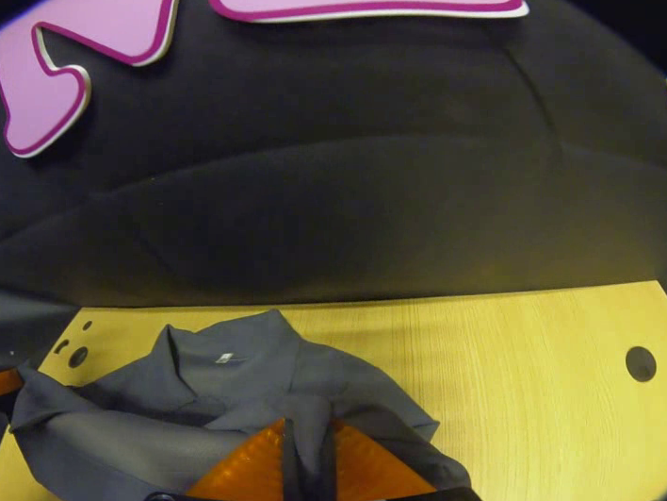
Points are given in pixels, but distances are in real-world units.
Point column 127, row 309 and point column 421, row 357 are 21 inches apart.
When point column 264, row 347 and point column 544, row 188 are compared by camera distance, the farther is point column 264, row 347.
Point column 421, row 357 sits 12 inches from the camera.
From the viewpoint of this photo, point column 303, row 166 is 9 inches away.
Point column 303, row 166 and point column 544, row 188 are 8 inches apart.
